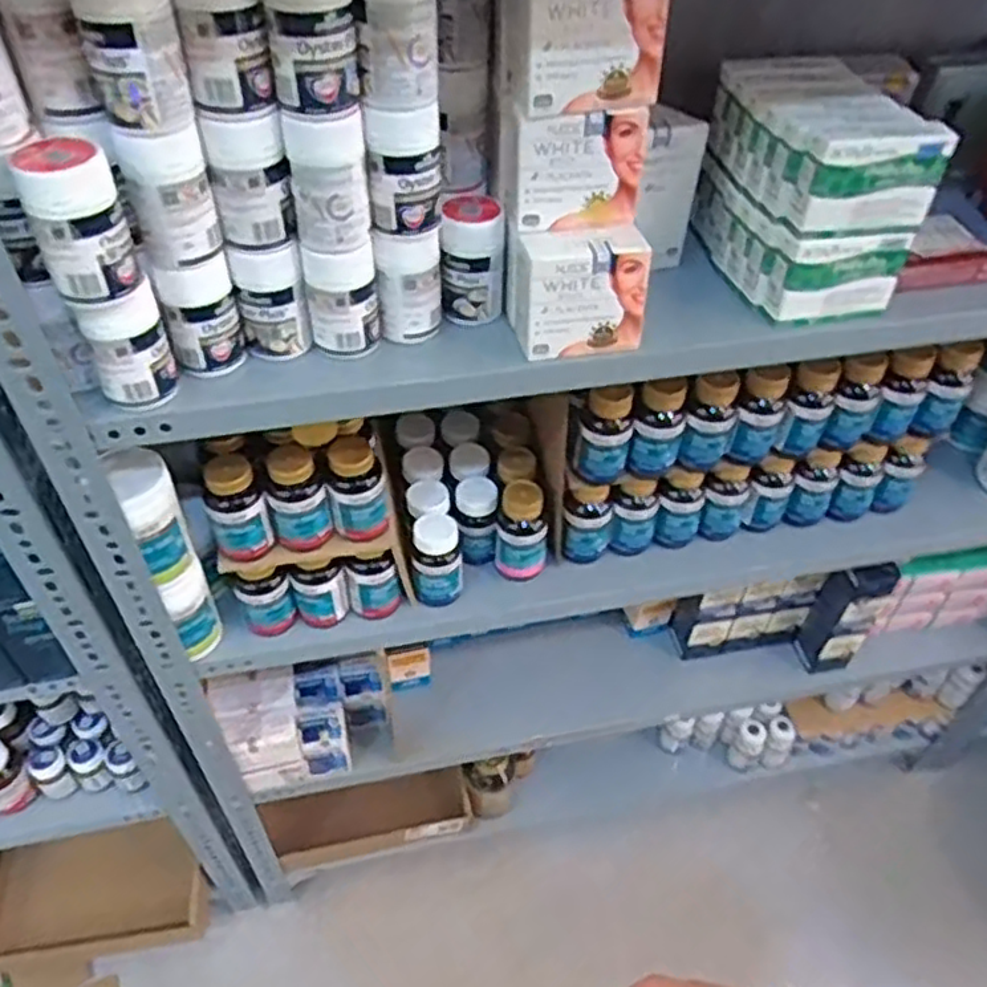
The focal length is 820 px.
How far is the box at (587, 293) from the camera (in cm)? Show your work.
Edge pixels: (506, 293), (648, 293)
Actual span ≈ 11.0 cm
Span in pixels = 648 - 506 = 142 px
Distance = focal length * actual span / span in pixels = 820 * 11.0 / 142 = 63.5 cm
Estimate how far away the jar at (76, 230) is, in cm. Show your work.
Edge pixels: (50, 137), (105, 302)
Actual span ≈ 10.7 cm
Span in pixels = sqrt((105 - 50)^2 + (302 - 137)^2) = 174 px
Distance = focal length * actual span / span in pixels = 820 * 10.7 / 174 = 50.4 cm
